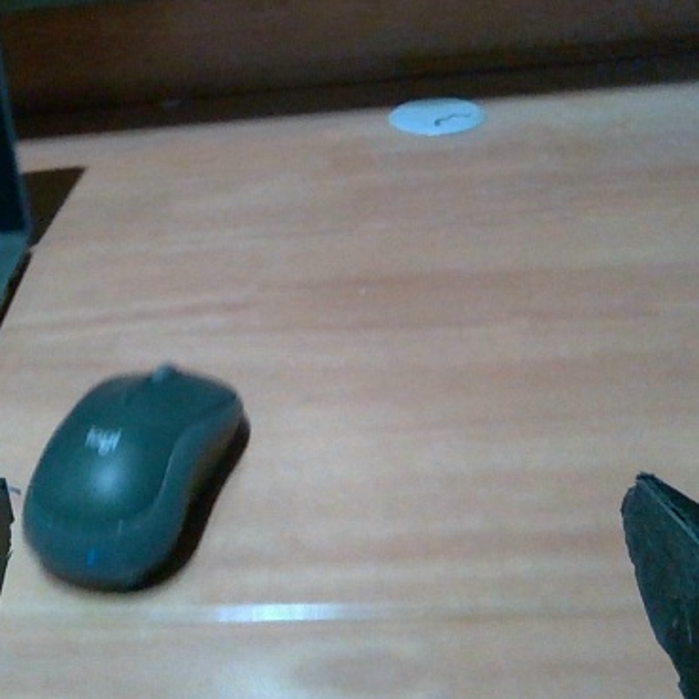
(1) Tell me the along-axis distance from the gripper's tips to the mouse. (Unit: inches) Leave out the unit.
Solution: 4.1
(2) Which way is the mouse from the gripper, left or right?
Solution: left
